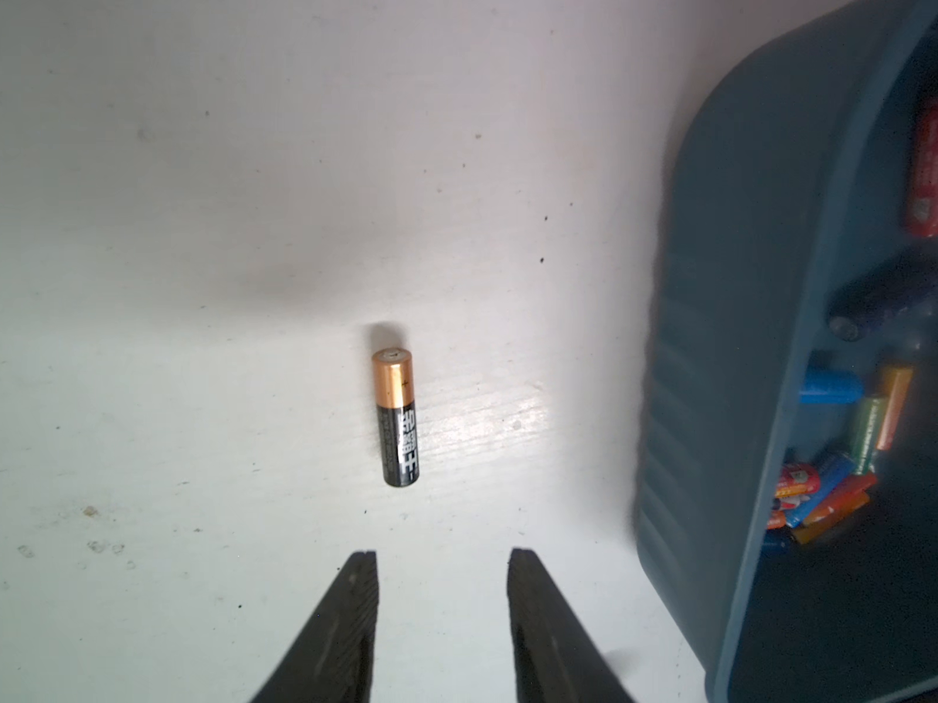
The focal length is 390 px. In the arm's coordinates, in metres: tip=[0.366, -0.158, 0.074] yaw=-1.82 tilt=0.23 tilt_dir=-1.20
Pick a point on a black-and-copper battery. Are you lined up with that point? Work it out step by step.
Black-and-copper battery: pixel (397, 420)
Spot straight below the gripper: (421, 445)
Error right in the image ≈ -0.009 m
Error up in the image ≈ 0.012 m
Image right, in the arm's axes = (cos(yaw), sin(yaw)) = (cos(-1.82), sin(-1.82)) = (-0.247, -0.969)
Image up, in the arm's axes = (-sin(yaw), cos(yaw)) = (0.969, -0.247)
Move = error right × image right + error up × image up = -0.009 × (-0.247, -0.969) + 0.012 × (0.969, -0.247) = (0.014, 0.006) m
New position = tip + move = (0.366, -0.158) + (0.014, 0.006) = (0.380, -0.152) m
Length of the move = √(0.014² + 0.006²) = 0.015 m
Lined up (within 0.02 m)? 0.015 < 0.02, so yes
